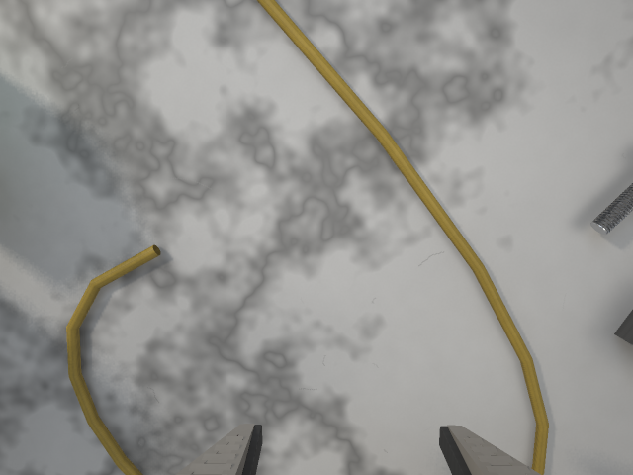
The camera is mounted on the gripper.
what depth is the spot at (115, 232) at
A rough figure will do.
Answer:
184 millimetres.
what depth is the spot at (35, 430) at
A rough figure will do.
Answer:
201 millimetres.
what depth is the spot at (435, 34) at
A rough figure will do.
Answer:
167 millimetres.
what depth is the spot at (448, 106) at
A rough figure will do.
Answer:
172 millimetres.
